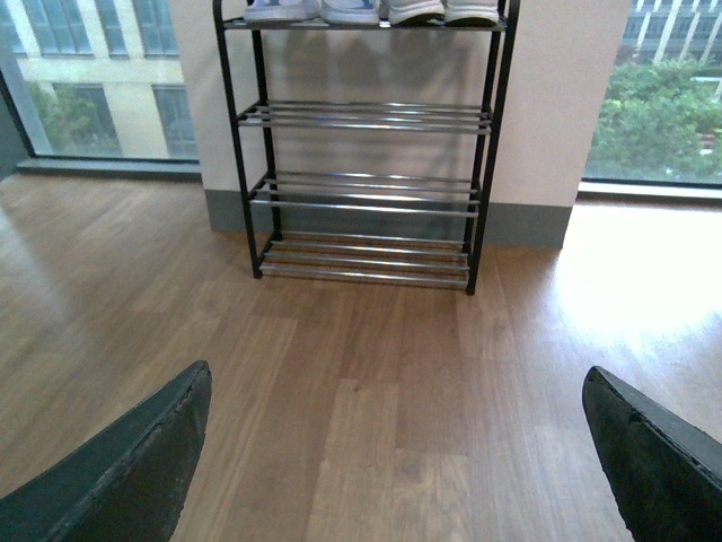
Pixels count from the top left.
Depth of the point at x=426, y=90 from the viewer?
About 40.7 inches
Which has the lower depth value, the point at x=131, y=189 or the point at x=18, y=393?
The point at x=18, y=393
The point at x=639, y=434 is how far from the camera?
About 3.2 inches
Estimate depth: the point at x=469, y=283.
About 40.6 inches
What's the range from the camera to the point at x=248, y=395?
About 30.4 inches
